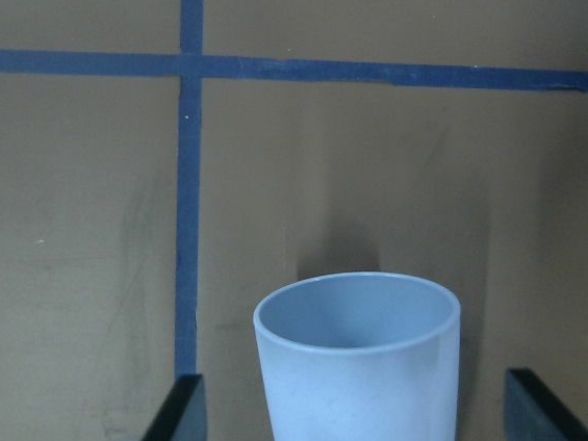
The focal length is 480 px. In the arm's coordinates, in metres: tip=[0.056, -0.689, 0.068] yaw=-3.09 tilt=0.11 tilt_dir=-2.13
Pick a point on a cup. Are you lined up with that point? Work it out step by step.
Cup: pixel (357, 373)
Going straight down, the gripper lands at: (351, 381)
Error right in the image: about 0.001 m
Error up in the image: about 0.005 m
Image right, in the arm's axes = (cos(yaw), sin(yaw)) = (cos(-3.09), sin(-3.09)) = (-0.999, -0.052)
Image up, in the arm's axes = (-sin(yaw), cos(yaw)) = (0.052, -0.999)
Move = error right * image right + error up * image up = 0.001 * (-0.999, -0.052) + 0.005 * (0.052, -0.999) = (-0.001, -0.005) m
New position = tip + move = (0.056, -0.689) + (-0.001, -0.005) = (0.055, -0.694) m
Distance to move = sqrt((-0.001)^2 + (-0.005)^2) = 0.005 m
Lined up (within 0.02 m)? 0.005 < 0.02, so yes
